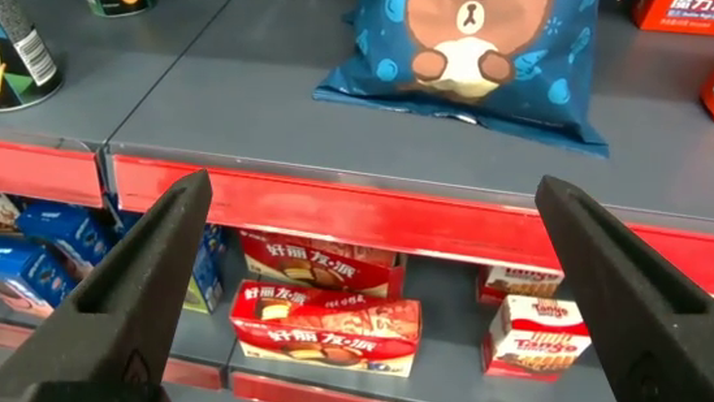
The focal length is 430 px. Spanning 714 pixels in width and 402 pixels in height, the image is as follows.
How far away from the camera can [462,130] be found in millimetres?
289

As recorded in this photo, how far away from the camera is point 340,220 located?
268 mm

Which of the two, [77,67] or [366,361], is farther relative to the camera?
[366,361]

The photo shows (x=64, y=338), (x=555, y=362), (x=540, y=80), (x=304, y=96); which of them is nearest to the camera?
(x=64, y=338)

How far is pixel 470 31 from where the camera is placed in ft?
0.785

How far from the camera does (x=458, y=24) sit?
0.240 meters

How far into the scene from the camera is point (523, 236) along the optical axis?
25.6cm

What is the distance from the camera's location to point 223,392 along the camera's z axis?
567 millimetres

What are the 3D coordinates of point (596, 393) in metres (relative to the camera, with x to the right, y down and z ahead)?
(0.305, 0.245, 0.547)

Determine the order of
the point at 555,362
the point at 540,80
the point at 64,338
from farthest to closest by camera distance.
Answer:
the point at 555,362 > the point at 540,80 > the point at 64,338

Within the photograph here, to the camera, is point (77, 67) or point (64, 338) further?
point (77, 67)

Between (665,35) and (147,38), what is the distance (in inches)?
18.02

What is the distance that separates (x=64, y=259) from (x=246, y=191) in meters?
0.461

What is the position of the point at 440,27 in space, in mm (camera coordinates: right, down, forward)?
(48, -100, 245)

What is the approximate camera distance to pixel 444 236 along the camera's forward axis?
263 mm

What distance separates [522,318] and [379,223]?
0.987ft

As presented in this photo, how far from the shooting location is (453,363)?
0.564m

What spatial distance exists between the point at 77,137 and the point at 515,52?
0.929 ft

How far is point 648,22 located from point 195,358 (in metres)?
0.623

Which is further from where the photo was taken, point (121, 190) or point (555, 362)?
point (555, 362)

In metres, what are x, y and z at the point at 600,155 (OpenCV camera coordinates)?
(0.157, -0.029, 0.276)

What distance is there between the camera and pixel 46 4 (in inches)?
16.21
